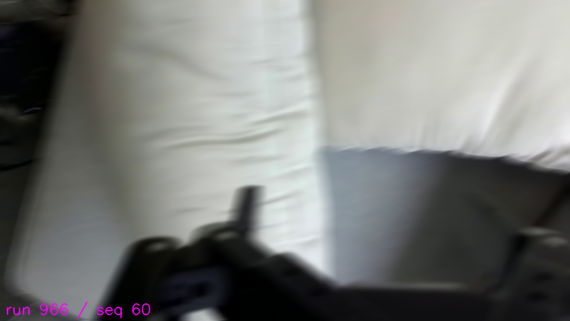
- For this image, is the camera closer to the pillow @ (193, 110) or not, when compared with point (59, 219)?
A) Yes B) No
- A)
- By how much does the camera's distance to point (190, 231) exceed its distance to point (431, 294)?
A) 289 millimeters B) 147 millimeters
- B)
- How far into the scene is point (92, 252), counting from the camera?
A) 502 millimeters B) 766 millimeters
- A)
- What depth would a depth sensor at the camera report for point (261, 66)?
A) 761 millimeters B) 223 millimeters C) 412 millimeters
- B)
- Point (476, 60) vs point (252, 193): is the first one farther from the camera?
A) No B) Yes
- B)
